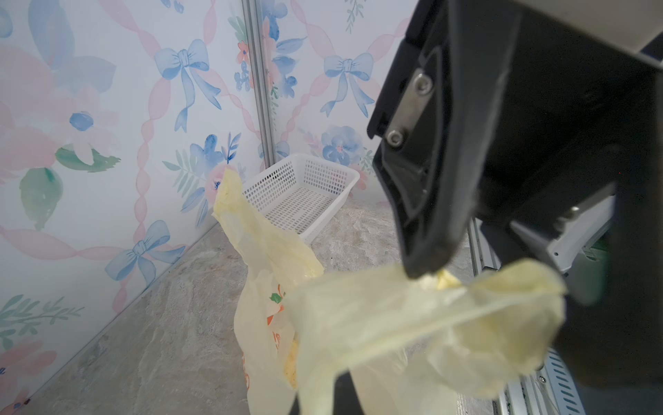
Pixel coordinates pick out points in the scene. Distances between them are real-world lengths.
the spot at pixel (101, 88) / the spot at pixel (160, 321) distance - 417 millimeters.
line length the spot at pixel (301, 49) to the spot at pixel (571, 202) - 749 millimeters.
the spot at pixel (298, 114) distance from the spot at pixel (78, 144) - 544 millimeters.
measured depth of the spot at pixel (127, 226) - 487 millimeters.
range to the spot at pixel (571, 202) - 81 millimeters.
